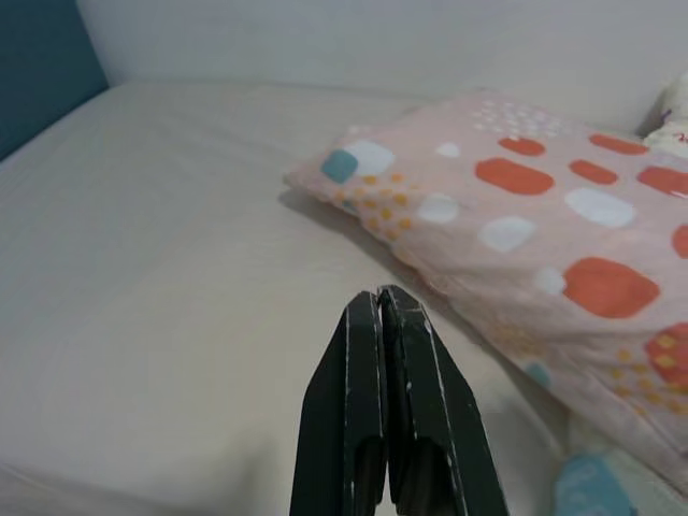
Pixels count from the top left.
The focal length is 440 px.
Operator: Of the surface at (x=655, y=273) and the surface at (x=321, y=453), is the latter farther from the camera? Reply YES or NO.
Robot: NO
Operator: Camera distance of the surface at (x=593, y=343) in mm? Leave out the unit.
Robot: 345
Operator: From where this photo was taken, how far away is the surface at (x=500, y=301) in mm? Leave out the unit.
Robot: 397
